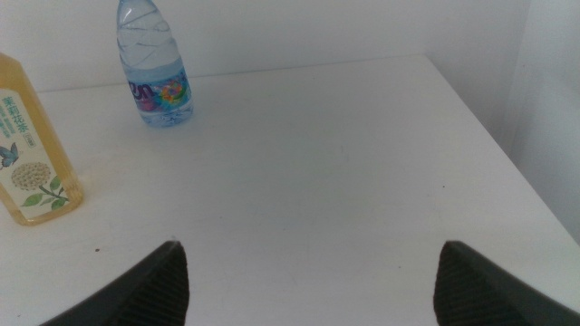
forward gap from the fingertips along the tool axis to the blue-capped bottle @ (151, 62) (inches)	14.2
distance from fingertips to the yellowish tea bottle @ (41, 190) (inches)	12.7
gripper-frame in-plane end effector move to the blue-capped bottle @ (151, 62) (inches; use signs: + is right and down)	(-6.3, -0.8)
